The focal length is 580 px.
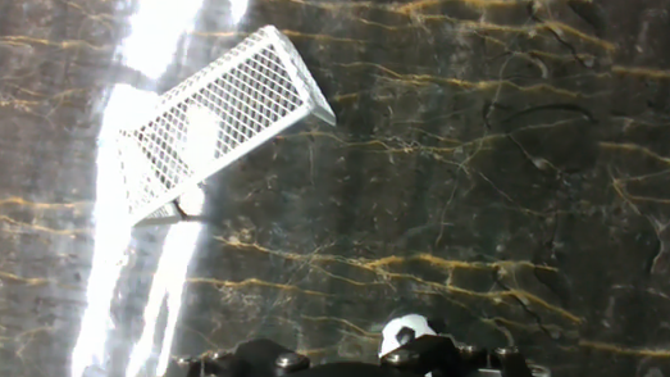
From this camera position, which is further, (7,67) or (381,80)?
(7,67)

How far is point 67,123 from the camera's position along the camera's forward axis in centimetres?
36.8

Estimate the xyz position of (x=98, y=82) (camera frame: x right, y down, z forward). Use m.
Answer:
(-0.147, -0.066, 0.365)

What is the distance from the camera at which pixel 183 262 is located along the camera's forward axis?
0.352 meters

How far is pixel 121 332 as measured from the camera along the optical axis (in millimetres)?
359

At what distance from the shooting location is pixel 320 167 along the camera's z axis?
1.107 ft

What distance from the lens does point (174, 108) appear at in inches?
13.80

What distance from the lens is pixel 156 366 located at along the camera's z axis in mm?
354

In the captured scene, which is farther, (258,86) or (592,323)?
(258,86)

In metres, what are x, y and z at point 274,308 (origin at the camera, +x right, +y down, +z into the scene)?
(-0.035, 0.070, 0.341)

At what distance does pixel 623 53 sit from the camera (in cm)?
30.6

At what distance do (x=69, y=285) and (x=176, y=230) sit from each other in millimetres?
77

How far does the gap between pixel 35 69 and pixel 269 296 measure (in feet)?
0.679

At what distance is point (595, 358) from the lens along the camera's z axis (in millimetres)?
307

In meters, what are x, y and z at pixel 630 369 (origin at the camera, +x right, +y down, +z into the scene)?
(0.157, 0.096, 0.304)

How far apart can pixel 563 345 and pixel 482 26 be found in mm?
180

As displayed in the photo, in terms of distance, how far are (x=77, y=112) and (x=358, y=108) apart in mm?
177

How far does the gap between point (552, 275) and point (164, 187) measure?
226mm

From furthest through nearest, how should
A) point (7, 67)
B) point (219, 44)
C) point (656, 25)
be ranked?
point (7, 67) → point (219, 44) → point (656, 25)

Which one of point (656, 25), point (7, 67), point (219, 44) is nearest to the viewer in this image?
point (656, 25)

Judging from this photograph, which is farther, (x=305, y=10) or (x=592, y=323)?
(x=305, y=10)

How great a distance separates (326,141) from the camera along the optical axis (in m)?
0.337

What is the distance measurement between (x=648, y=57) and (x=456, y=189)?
0.123 meters
